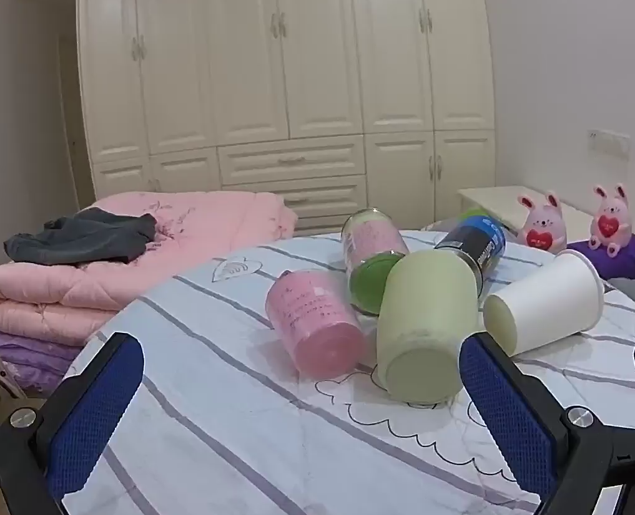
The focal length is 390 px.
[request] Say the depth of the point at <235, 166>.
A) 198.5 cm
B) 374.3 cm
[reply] A
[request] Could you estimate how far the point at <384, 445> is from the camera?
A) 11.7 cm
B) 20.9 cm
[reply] B
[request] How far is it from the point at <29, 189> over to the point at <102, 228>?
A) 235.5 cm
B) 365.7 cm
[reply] A
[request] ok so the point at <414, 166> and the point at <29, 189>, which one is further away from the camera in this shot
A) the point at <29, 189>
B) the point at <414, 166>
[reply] A
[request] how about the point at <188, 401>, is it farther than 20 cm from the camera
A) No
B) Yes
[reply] B
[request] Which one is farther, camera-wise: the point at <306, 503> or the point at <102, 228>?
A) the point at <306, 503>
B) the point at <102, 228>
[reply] B
